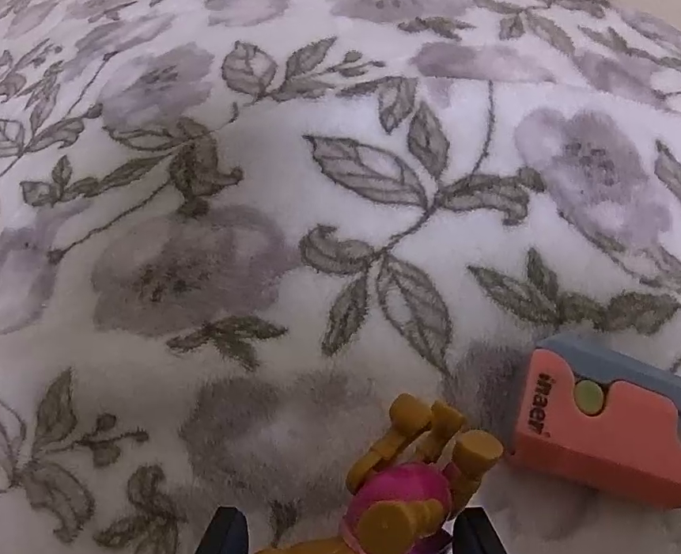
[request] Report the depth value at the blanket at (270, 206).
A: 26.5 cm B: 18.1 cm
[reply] B
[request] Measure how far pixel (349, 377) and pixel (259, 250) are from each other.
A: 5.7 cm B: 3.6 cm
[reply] A
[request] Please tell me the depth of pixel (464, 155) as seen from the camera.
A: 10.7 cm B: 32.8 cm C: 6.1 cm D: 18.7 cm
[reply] D
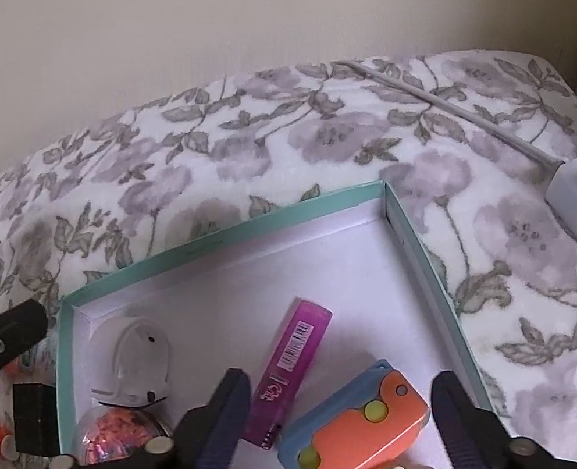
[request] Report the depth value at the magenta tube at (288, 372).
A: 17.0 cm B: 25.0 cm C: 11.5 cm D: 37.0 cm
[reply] A
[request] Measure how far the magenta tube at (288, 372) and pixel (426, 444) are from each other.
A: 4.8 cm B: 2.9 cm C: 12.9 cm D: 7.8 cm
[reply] D
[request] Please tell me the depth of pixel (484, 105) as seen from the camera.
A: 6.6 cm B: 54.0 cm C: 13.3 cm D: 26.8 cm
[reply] D
